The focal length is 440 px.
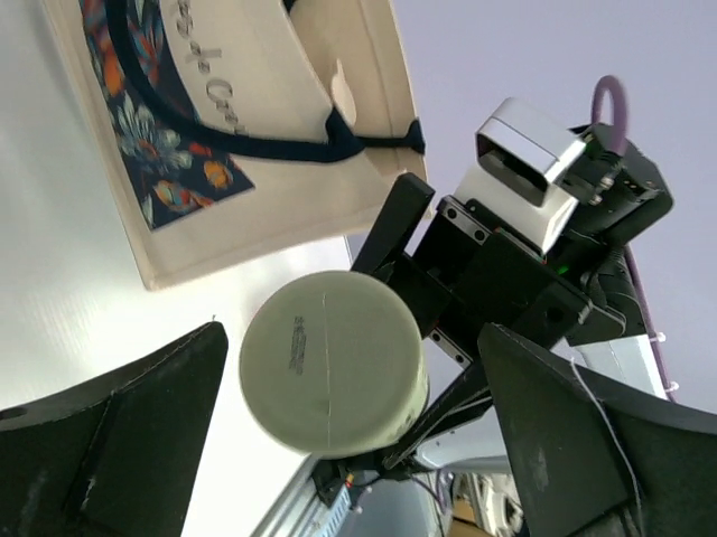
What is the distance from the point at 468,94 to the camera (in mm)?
802

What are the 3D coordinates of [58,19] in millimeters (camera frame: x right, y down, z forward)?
(-262, -220, 376)

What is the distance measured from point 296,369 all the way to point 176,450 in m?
0.057

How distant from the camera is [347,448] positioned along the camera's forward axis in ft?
0.486

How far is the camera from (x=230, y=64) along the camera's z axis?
0.284 meters

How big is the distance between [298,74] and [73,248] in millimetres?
243

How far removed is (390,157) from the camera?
0.425 meters

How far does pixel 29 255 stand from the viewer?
1.073ft

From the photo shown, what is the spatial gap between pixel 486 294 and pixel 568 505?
0.160m

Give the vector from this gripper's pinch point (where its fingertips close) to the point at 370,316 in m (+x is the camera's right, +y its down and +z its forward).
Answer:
(0.006, -0.003, 0.013)

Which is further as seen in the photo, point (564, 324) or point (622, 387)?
point (564, 324)

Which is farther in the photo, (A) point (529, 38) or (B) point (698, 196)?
(A) point (529, 38)

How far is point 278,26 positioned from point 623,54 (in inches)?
26.94

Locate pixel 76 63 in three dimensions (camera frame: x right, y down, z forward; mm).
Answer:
(-251, -185, 382)

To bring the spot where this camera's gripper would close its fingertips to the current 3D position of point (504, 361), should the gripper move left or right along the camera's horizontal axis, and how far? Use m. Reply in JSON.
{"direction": "right", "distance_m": 0.043}

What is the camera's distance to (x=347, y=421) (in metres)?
0.150

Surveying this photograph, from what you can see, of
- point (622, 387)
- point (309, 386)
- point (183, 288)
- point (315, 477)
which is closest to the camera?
point (622, 387)

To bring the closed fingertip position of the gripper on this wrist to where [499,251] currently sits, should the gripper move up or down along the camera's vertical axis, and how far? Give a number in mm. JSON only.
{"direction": "up", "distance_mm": 31}

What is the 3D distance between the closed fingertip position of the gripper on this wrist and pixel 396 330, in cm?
1.8

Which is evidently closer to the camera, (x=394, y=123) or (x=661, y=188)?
(x=661, y=188)

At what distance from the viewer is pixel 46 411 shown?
0.070 m

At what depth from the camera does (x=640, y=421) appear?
6.6 cm

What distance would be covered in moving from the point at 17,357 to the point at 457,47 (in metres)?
0.793

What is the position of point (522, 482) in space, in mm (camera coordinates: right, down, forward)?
(42, 54, 112)

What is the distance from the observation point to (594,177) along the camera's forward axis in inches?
7.64

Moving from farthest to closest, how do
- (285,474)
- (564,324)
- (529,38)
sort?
1. (529,38)
2. (285,474)
3. (564,324)

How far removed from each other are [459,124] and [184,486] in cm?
82.0
